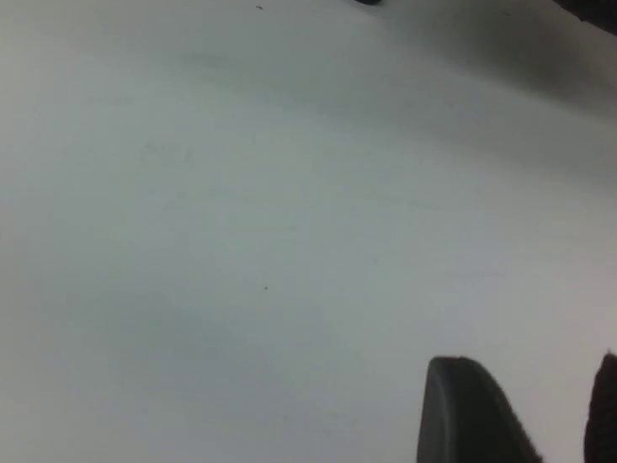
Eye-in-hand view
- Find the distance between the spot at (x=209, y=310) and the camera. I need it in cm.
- 24.0 centimetres
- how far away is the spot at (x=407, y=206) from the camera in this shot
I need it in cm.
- 30.6 centimetres
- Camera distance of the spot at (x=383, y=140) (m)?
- 0.327 metres
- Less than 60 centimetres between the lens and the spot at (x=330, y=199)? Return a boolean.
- True
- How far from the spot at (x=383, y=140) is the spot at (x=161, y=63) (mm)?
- 99 millimetres
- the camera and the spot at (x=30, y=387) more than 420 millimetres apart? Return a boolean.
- False
